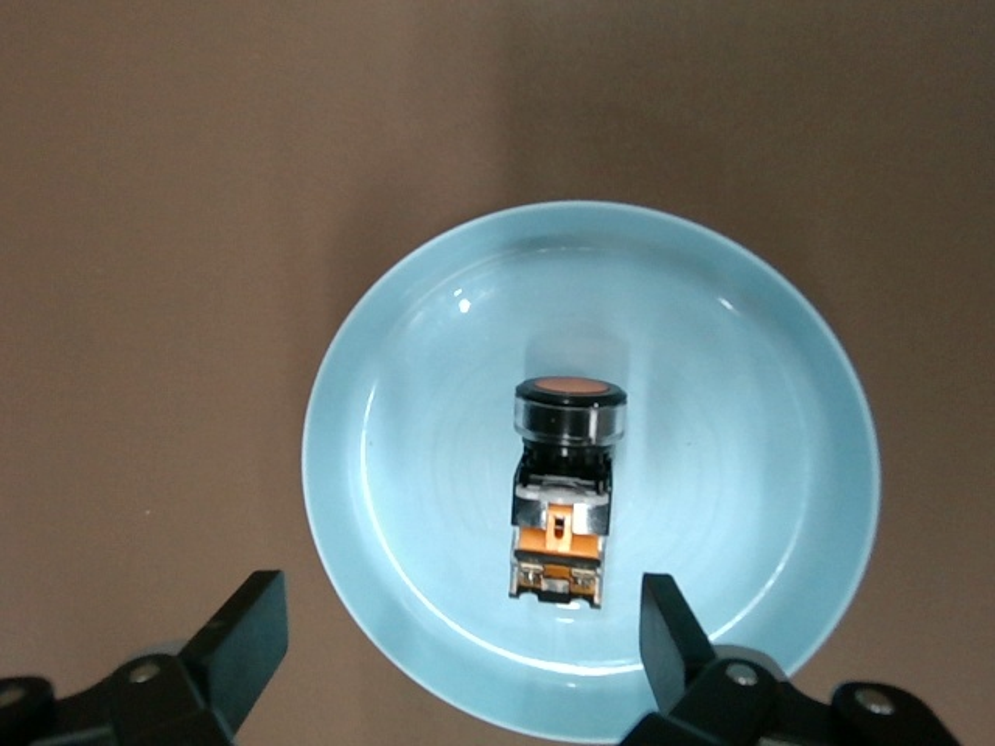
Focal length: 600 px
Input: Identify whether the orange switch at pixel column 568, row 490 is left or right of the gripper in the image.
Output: Right.
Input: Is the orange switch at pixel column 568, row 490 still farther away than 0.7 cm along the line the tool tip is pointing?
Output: Yep.
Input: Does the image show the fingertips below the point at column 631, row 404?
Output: Yep.
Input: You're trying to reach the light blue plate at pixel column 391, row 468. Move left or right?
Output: Left.
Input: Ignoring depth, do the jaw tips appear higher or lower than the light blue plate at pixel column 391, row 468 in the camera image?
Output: Lower.
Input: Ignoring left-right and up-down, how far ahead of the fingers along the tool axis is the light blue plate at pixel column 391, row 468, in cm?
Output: Roughly 6 cm.
